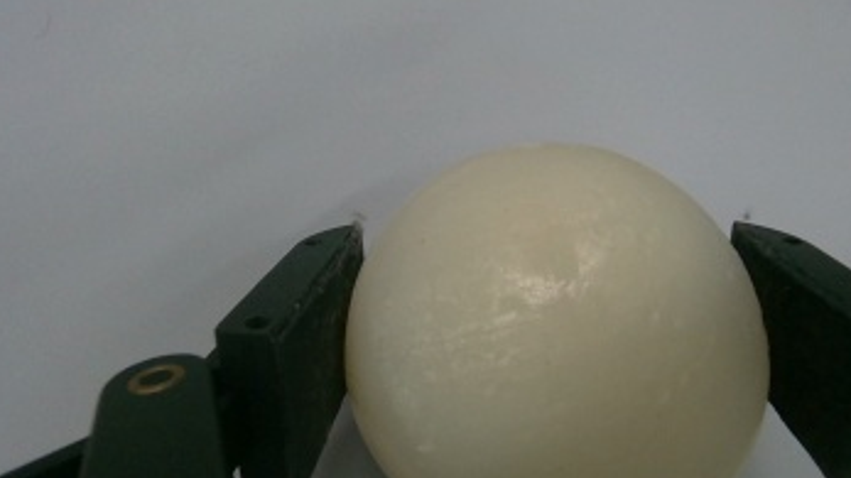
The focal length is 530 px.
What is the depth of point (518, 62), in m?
0.145
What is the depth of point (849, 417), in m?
0.069
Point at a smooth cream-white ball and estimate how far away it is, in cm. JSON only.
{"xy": [557, 349], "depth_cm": 6.9}
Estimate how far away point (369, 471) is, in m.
0.090
